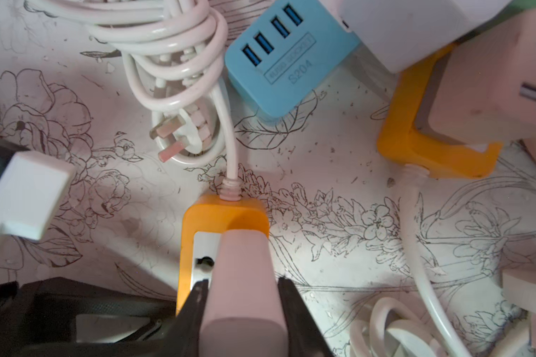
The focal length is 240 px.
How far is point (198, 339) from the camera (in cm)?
7.0
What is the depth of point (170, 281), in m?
0.166
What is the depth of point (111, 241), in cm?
16.8
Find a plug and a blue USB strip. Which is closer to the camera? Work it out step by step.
Plug: pixel (244, 274), depth ≈ 8.9 cm
Blue USB strip: pixel (283, 57), depth ≈ 13.4 cm
Compare the depths: 8.9 < 13.4
Answer: plug
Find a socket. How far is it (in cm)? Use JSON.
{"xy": [188, 237], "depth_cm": 12.8}
